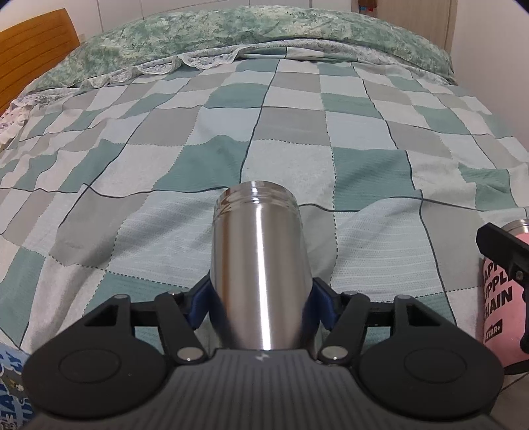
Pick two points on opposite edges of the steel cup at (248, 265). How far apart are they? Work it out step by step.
Physical span ≈ 5.3 cm
Opposite edges: (210, 266), (309, 264)
Span in the image = √((309 − 210)² + (266 − 264)²) = 99 px
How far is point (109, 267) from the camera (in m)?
0.187
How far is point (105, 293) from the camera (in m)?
0.169
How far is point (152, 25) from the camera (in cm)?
65.8
